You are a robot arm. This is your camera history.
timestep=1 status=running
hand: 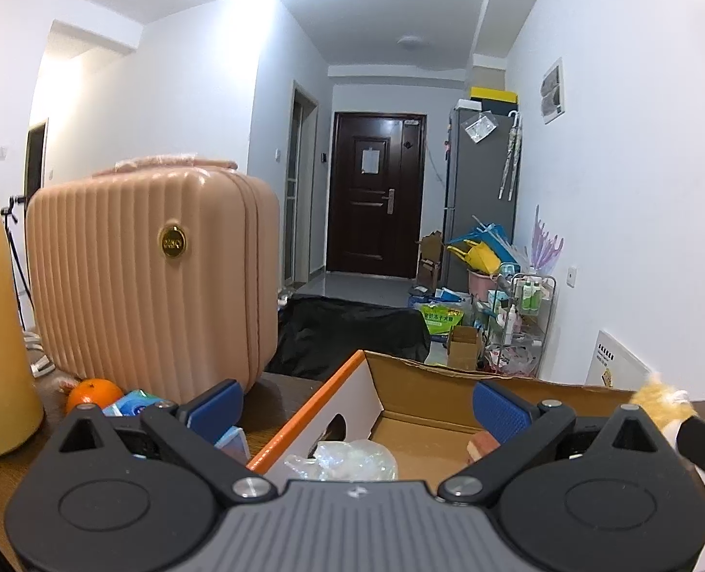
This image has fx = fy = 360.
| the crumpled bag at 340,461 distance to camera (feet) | 0.6 |
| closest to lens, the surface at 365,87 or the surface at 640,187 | surface at 640,187 |
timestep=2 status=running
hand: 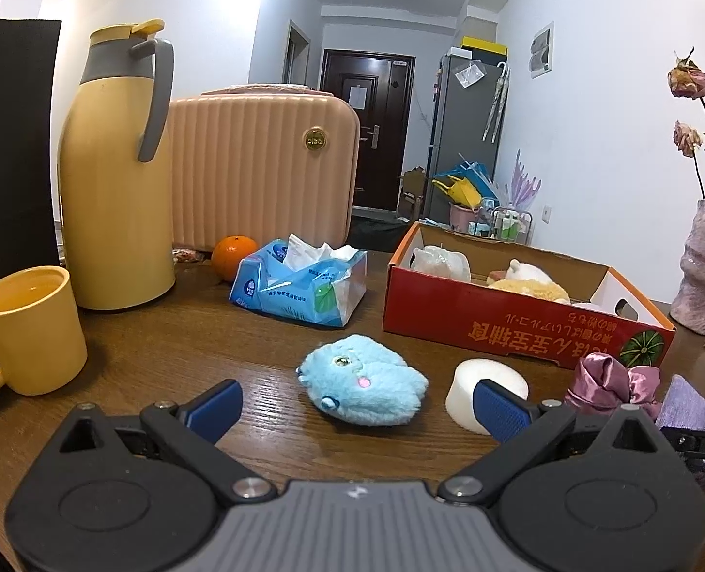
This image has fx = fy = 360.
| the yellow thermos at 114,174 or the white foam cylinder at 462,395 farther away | yellow thermos |
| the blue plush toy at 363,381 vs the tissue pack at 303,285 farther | tissue pack |
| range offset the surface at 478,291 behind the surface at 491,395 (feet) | 0.7 |
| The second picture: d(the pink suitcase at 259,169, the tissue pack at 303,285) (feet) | 0.6 |
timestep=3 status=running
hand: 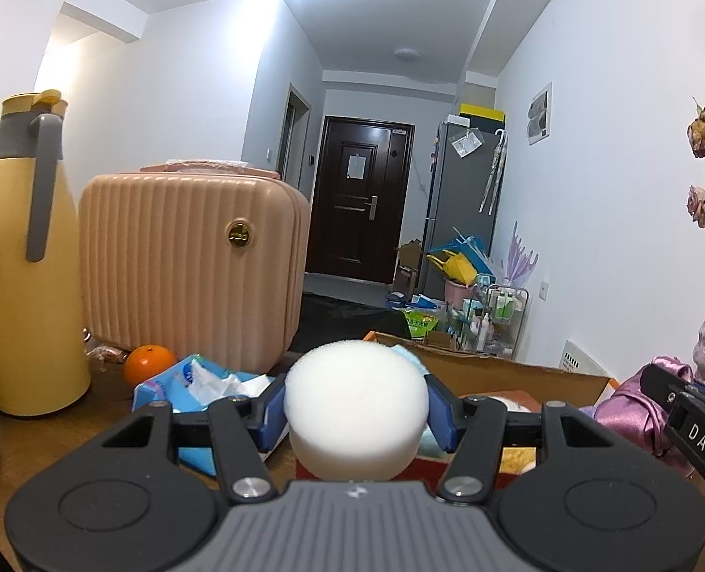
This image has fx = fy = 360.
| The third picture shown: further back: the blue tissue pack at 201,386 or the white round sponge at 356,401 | blue tissue pack |
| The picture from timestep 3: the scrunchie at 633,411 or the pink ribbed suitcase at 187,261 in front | scrunchie |
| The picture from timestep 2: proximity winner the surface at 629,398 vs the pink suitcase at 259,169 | surface at 629,398 |
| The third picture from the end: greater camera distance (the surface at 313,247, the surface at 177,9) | surface at 313,247 |
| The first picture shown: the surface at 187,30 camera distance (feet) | 7.5 |
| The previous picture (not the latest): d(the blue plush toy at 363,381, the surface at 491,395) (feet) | 0.4 |
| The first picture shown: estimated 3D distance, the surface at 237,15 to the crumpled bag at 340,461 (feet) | 10.4 |
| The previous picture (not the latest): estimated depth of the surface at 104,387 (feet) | 0.8 |
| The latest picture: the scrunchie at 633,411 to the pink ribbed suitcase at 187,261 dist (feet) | 1.4 |
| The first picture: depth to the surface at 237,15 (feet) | 7.2 |
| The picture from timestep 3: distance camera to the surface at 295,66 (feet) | 10.2 |
